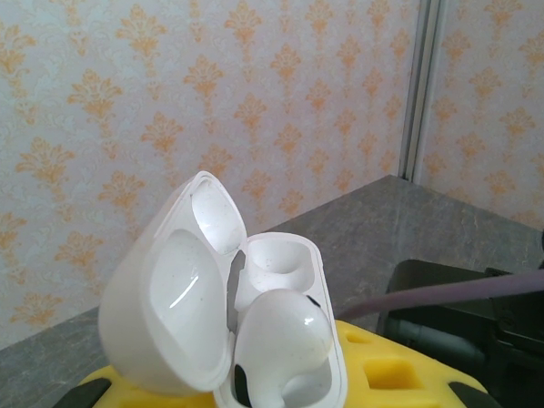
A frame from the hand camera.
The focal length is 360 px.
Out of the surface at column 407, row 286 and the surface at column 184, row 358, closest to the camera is the surface at column 184, row 358.
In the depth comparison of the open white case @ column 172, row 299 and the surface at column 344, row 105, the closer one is the open white case @ column 172, row 299.
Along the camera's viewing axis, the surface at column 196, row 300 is 6.4 cm out.
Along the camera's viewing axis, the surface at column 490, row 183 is 72.3 cm out.
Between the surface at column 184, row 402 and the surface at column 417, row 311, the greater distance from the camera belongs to the surface at column 417, row 311.
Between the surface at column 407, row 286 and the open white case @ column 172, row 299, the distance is 16.3 cm.
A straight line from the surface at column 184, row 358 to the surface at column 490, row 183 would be 81.4 cm long.
